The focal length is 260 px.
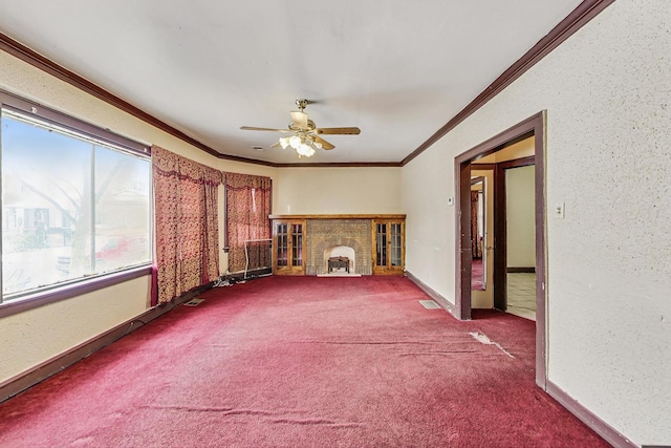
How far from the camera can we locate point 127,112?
296cm

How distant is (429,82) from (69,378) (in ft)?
13.2

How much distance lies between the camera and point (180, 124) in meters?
3.61

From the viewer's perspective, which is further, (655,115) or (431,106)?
(431,106)

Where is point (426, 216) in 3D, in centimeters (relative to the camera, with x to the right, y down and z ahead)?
(158, -13, 456)

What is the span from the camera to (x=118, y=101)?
2.80 meters

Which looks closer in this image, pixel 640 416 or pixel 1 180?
pixel 640 416

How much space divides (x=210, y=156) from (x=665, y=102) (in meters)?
5.37

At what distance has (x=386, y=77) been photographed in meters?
2.37

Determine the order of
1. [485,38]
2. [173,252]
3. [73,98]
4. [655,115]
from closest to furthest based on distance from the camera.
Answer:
[655,115]
[485,38]
[73,98]
[173,252]

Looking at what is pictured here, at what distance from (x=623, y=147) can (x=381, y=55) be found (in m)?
1.63

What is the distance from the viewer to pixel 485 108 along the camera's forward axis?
8.82 feet

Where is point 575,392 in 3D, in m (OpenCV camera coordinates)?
(1.57, 1.10, 1.71)

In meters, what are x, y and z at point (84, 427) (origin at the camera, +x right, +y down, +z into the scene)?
(-1.55, 1.25, 1.61)

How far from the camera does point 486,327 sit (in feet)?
10.1

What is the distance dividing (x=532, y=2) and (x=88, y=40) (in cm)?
297

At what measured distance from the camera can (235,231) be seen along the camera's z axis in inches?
208

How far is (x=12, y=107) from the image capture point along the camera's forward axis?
195 centimetres

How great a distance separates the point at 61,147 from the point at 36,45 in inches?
33.3

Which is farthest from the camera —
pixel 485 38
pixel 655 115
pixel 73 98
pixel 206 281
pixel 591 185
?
pixel 206 281

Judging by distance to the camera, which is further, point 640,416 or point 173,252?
point 173,252

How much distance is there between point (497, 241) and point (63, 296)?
4882mm

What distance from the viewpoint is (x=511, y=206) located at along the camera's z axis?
20.9ft
